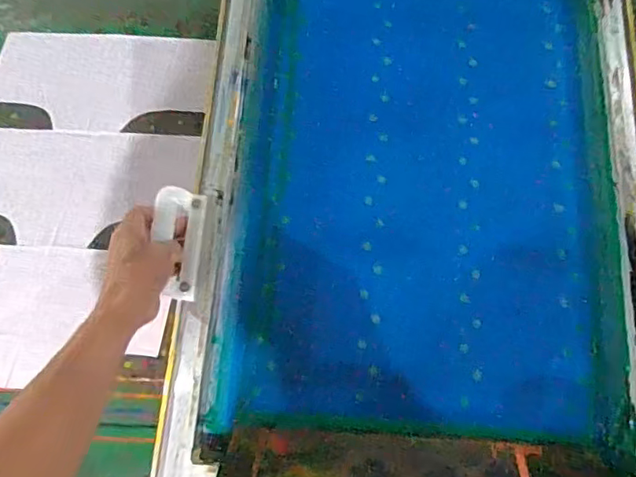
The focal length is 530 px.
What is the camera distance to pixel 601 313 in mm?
561

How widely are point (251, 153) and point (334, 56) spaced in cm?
17.4

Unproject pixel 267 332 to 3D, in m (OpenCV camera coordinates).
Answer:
(-0.054, 0.105, 0.603)

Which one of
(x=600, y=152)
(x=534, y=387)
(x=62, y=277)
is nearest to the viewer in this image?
(x=534, y=387)

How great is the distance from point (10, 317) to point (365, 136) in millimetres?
481

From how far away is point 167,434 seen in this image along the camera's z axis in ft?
1.84

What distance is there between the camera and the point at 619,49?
2.069 feet

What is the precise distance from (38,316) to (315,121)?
0.41 meters

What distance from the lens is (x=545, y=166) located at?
626 millimetres

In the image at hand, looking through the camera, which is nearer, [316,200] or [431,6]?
[316,200]

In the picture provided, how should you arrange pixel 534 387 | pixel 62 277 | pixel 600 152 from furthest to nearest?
pixel 62 277 → pixel 600 152 → pixel 534 387

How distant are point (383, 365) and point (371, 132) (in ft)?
0.93

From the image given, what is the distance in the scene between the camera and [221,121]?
66.1 centimetres

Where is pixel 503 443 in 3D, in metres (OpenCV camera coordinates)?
(0.190, 0.209, 0.525)

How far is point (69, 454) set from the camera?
440 millimetres

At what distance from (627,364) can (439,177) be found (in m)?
0.29

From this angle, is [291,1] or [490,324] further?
[291,1]

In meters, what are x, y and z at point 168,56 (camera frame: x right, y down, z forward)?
(-0.214, -0.266, 0.794)

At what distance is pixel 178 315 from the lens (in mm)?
597

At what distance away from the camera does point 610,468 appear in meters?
0.50

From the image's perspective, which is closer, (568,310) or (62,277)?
(568,310)

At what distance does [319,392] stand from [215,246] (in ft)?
0.66

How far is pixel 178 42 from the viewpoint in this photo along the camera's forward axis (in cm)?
79.9
